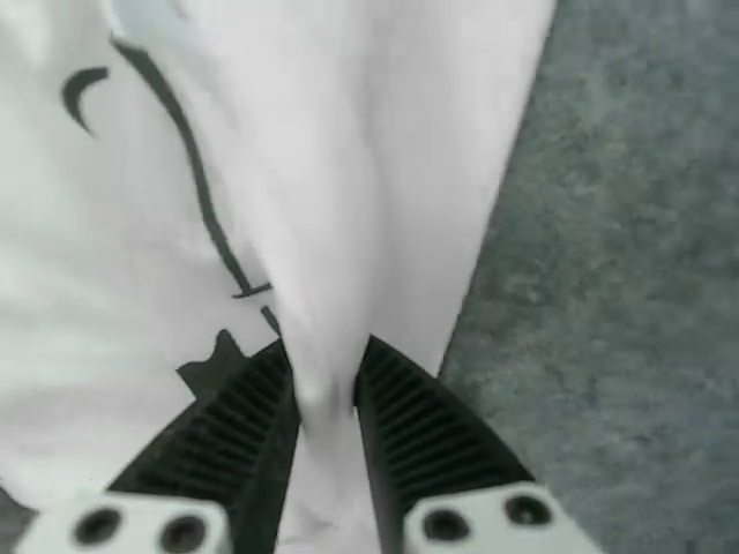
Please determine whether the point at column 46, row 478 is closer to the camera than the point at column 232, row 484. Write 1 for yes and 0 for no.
0

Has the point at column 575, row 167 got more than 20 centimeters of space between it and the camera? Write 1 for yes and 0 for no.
0

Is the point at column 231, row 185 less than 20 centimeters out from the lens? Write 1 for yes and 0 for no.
1

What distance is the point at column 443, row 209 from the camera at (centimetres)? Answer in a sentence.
The distance between the lens and the point at column 443, row 209 is 13.2 centimeters.

